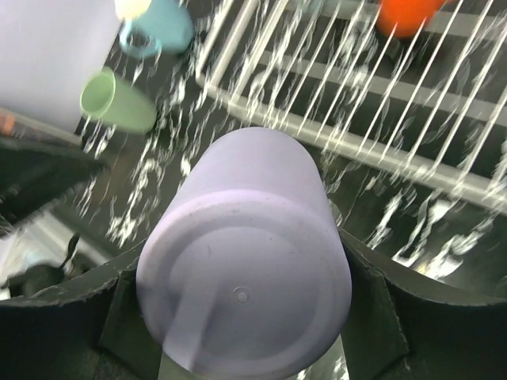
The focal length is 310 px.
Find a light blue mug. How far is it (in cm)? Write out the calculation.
Location: (166, 23)
Edges: (120, 32), (193, 23)
Apparent size = √((193 − 120)² + (32 − 23)²) = 74 px
Real size ≈ 12.5 cm
Depth = focal length × real size / apparent size = 310 × 12.5 / 74 = 52.4 cm
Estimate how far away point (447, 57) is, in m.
0.368
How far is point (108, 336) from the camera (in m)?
0.076
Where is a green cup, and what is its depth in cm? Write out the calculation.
Location: (122, 102)
Edges: (107, 123), (132, 87)
Apparent size = √((132 − 107)² + (123 − 87)²) = 44 px
Real size ≈ 7.1 cm
Depth = focal length × real size / apparent size = 310 × 7.1 / 44 = 50.0 cm
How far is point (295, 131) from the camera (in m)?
0.436
